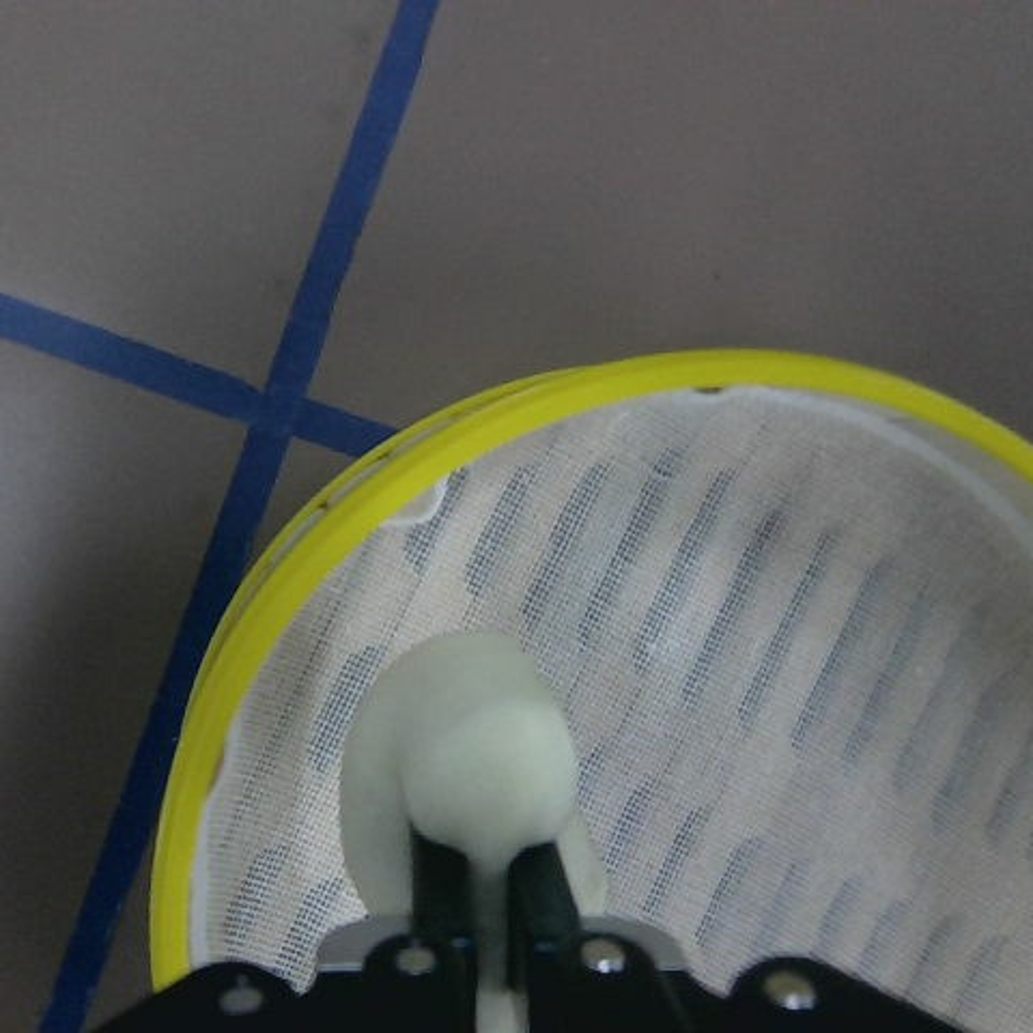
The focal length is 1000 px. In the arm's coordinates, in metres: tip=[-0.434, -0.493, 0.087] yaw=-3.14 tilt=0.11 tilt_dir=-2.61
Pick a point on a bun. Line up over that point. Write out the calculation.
Bun: pixel (472, 752)
Going straight down, the gripper lands at: (417, 733)
Error right in the picture ≈ -0.003 m
Error up in the picture ≈ 0.024 m
Picture right, in the arm's axes = (cos(yaw), sin(yaw)) = (cos(-3.14), sin(-3.14)) = (-1.000, -0.002)
Picture up, in the arm's axes = (-sin(yaw), cos(yaw)) = (0.002, -1.000)
Move = error right · picture right + error up · picture up = -0.003 · (-1.000, -0.002) + 0.024 · (0.002, -1.000) = (0.003, -0.024) m
New position = tip + move = (-0.434, -0.493) + (0.003, -0.024) = (-0.431, -0.517) m
Length of the move = √(0.003² + (-0.024)²) = 0.024 m
Lined up to begin with (within 0.02 m)? 0.024 ≥ 0.02, so no
